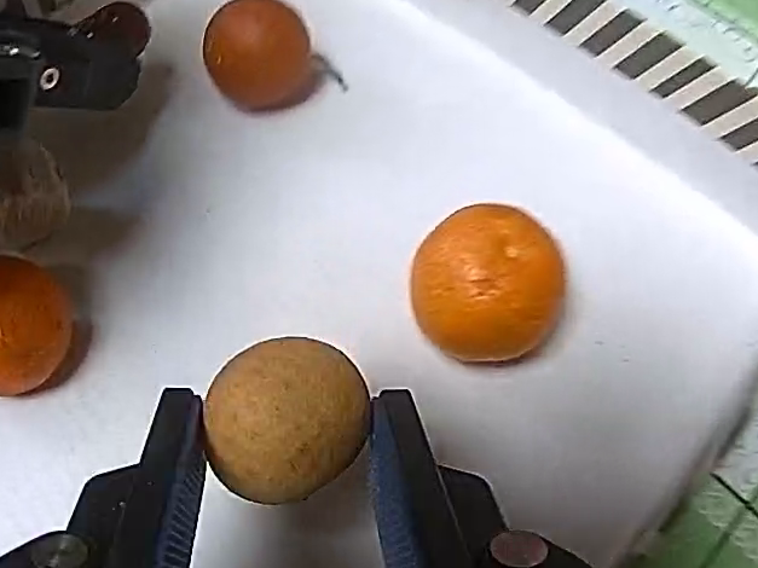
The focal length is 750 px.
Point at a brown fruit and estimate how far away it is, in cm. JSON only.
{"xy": [258, 51], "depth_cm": 19.7}
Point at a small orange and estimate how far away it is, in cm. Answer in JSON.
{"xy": [3, 324], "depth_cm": 15.2}
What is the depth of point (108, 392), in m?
0.166
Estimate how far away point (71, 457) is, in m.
0.156
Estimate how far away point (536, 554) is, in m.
0.074
